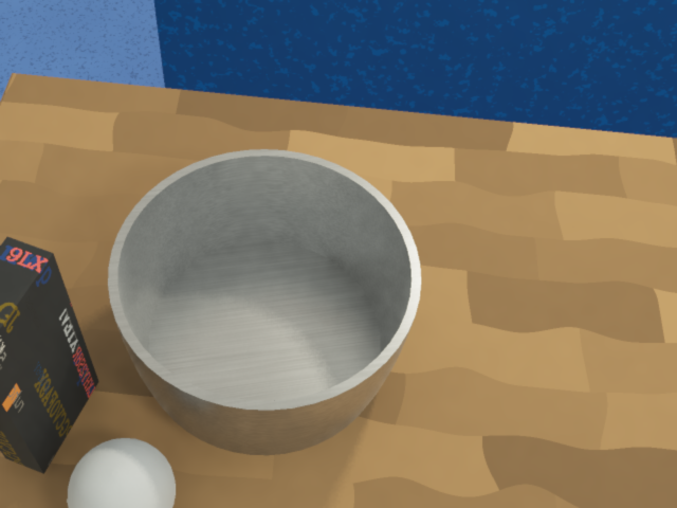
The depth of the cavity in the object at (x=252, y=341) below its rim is 57 mm.
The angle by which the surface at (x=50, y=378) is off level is 90°.
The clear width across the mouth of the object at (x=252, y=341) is 116 mm.
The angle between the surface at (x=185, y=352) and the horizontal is 0°.
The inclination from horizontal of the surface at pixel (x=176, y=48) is 90°.
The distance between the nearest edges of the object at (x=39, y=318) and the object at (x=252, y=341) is 13 mm.
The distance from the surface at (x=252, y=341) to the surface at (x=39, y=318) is 111 mm.
